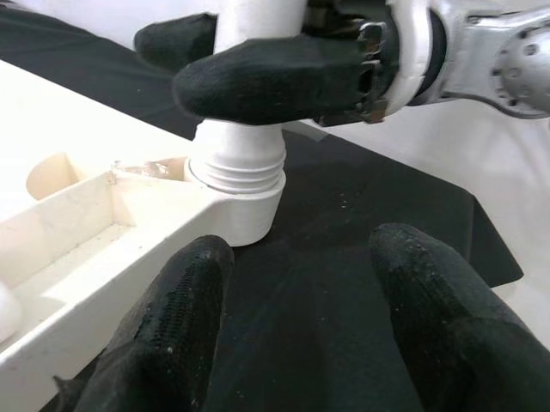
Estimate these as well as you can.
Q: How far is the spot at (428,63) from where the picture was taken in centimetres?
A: 18.3 cm from the camera.
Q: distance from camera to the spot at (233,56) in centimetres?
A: It's about 11.0 cm away.
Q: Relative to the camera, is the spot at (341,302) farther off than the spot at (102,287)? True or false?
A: true
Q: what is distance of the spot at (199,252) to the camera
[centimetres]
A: Maybe 8.8 cm.
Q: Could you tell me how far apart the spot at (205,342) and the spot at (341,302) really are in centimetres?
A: Just about 15.3 cm.
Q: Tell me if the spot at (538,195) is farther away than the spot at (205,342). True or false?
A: true
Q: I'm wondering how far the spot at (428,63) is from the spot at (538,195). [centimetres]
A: Close to 27.1 cm.
